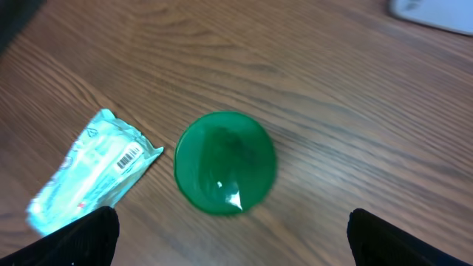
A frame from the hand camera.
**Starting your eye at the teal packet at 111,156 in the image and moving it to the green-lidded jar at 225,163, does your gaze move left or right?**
right

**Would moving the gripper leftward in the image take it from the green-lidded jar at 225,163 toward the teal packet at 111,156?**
yes

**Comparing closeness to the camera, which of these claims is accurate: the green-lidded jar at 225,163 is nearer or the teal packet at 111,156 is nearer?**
the green-lidded jar is nearer

